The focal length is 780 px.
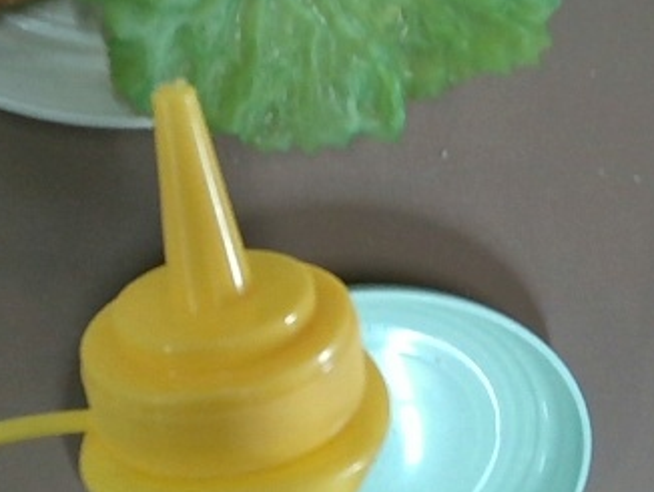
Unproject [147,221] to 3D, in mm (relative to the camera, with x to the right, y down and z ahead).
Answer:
(-61, -8, 263)

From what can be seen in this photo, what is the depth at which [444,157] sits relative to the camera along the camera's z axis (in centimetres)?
26.9

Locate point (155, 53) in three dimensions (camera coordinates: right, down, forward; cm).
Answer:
(-4.4, -4.9, 20.2)

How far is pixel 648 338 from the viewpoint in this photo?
0.327 meters

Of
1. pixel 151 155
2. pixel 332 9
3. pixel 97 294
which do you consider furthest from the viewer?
pixel 97 294

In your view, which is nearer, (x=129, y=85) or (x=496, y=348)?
(x=129, y=85)

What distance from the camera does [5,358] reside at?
0.280m

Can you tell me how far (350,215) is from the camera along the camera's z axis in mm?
273

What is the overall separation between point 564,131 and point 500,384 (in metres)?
0.105

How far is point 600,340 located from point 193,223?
261 millimetres

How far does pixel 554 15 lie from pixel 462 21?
6.4 centimetres

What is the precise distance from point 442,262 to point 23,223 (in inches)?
5.80

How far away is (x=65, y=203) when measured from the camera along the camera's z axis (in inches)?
10.07

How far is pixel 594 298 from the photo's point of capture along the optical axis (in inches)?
12.25

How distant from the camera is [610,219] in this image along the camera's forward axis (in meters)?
0.294

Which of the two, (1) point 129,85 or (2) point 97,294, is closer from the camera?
(1) point 129,85

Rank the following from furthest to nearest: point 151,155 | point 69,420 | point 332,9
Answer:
1. point 69,420
2. point 151,155
3. point 332,9

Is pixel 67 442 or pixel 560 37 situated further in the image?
pixel 67 442

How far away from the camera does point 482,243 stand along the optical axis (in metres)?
0.289

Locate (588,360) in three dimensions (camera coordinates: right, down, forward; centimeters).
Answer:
(11.1, 4.9, 32.7)

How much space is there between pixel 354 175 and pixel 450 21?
74 millimetres

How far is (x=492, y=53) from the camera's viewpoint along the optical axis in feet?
0.686

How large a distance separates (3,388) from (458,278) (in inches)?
6.88
